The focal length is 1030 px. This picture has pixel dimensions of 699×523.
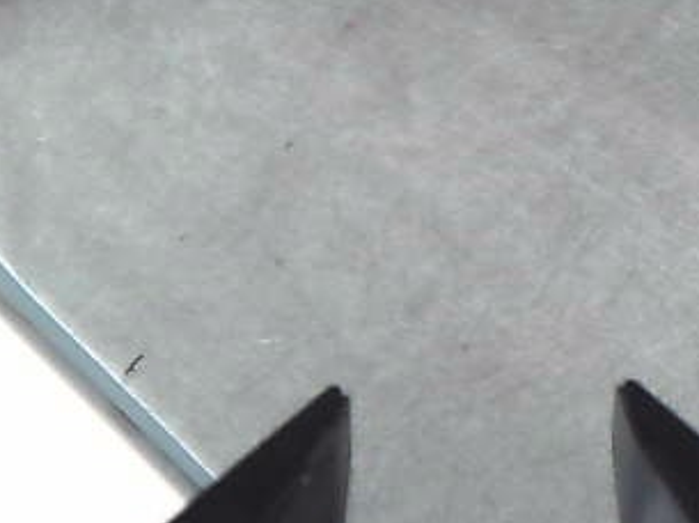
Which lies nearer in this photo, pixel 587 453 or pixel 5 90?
pixel 587 453

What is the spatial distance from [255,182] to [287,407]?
82 millimetres

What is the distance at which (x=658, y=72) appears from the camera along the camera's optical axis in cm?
32.2

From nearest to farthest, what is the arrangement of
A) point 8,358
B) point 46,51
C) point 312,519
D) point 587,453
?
point 312,519 → point 587,453 → point 8,358 → point 46,51

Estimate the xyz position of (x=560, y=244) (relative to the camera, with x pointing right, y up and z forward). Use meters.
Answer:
(0.065, 0.005, 0.317)

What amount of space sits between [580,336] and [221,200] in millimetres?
142

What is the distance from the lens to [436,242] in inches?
13.21

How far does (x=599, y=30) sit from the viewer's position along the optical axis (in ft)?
1.099

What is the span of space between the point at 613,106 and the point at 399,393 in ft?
0.374

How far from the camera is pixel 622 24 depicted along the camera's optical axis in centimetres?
33.2

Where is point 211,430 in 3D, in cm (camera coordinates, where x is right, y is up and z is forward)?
(-4.4, -5.4, 35.0)

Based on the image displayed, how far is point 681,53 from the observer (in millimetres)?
320

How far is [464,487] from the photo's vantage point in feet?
1.011

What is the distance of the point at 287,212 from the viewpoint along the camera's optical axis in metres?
0.363

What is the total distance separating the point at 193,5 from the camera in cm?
41.3

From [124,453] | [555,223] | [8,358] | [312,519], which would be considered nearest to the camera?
[312,519]

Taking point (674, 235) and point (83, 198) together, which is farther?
point (83, 198)

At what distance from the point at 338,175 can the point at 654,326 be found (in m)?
0.122

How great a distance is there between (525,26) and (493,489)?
15.4cm

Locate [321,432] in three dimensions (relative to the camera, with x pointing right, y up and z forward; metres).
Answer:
(-0.003, -0.018, 0.111)

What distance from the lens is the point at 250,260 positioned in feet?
1.193

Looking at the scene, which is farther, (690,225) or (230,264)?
(230,264)

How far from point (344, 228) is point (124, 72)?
0.411ft
